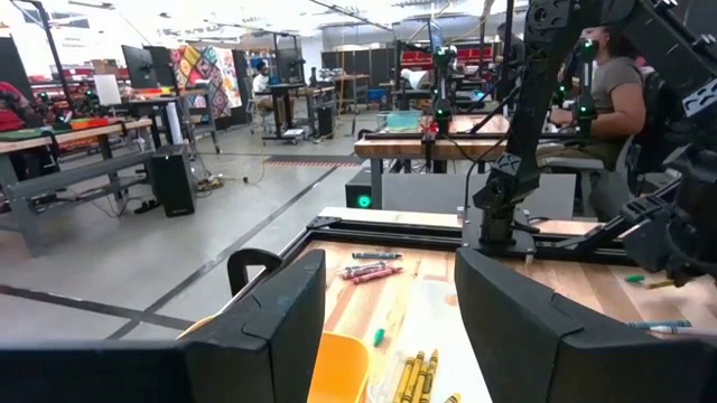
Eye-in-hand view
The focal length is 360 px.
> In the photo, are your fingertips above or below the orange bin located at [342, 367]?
The fingertips appear above the orange bin located at [342, 367] in the photo.
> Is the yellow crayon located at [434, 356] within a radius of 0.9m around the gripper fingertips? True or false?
True.
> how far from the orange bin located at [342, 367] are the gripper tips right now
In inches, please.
The gap from the gripper tips to the orange bin located at [342, 367] is around 11.9in.
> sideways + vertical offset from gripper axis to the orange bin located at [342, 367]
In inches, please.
In the gripper's frame, pointing the fingers straight at the orange bin located at [342, 367] calls for a shift of 1.2in to the left and 9.0in down.
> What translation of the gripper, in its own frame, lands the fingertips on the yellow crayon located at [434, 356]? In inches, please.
In the gripper frame, the offset from the fingertips to the yellow crayon located at [434, 356] is 3.0in to the right, 10.4in down and 9.8in forward.
